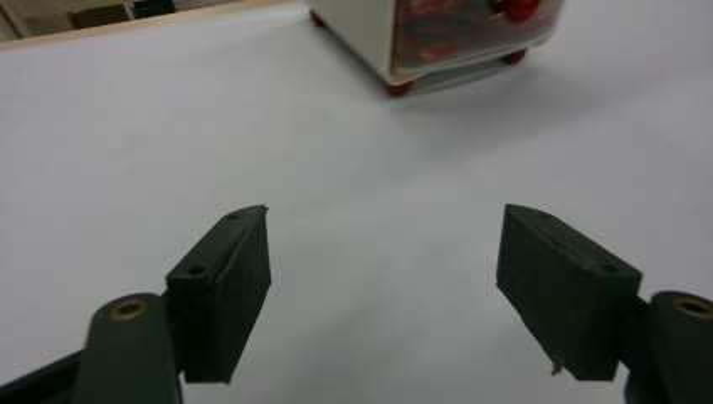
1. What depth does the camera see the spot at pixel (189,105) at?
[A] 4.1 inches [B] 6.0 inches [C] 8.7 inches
[C] 8.7 inches
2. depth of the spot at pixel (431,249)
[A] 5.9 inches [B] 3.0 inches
[A] 5.9 inches
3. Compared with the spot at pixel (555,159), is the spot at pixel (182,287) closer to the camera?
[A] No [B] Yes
[B] Yes
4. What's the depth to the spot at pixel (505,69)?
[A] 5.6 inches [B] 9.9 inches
[B] 9.9 inches
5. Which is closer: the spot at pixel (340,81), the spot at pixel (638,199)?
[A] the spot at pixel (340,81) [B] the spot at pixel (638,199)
[B] the spot at pixel (638,199)
